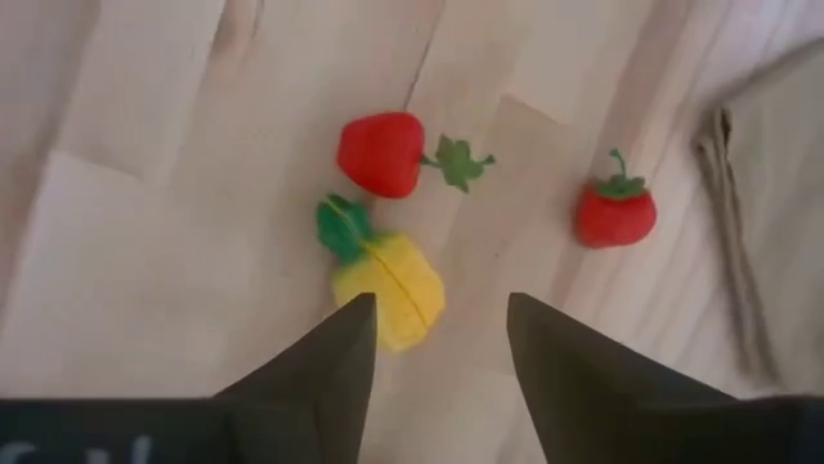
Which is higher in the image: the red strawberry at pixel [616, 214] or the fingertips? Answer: The red strawberry at pixel [616, 214]
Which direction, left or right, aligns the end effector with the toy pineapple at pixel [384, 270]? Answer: Left
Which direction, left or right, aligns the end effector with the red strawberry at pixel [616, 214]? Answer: Right
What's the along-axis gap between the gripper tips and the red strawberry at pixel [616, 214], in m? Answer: 0.117 m
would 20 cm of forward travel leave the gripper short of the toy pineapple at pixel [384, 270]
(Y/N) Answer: N
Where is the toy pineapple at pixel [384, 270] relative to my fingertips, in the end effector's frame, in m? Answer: Left 0.022 m, down 0.025 m, forward 0.074 m
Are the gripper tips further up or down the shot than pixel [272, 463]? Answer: Up
